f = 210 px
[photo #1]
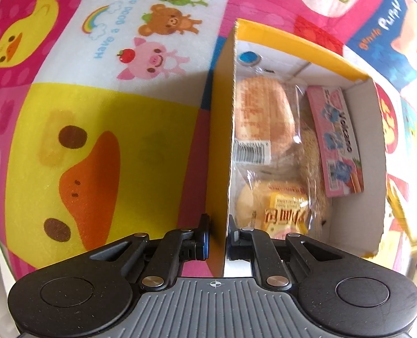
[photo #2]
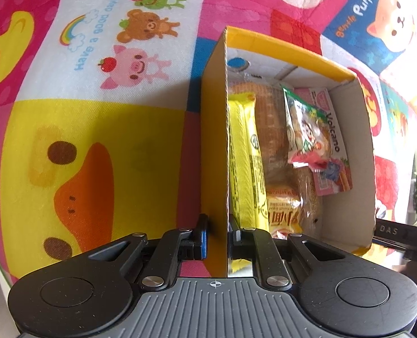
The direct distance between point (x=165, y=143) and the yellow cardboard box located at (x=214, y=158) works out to 2.5 inches.
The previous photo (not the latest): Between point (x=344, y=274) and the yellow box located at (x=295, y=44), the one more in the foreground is point (x=344, y=274).
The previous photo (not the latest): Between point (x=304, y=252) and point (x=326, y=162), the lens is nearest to point (x=304, y=252).
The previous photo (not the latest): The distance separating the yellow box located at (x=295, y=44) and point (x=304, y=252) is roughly 5.8 inches.
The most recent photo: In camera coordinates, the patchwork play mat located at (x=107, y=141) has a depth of 6.9 inches.
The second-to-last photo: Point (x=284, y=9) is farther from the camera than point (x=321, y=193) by 1.6 inches.
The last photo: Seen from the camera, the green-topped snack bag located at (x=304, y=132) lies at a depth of 6.4 inches.
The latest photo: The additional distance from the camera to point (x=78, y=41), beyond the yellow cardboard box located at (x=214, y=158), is 1.1 inches.
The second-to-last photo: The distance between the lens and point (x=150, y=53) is 7.5 inches.
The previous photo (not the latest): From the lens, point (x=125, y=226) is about 6.8 inches away.
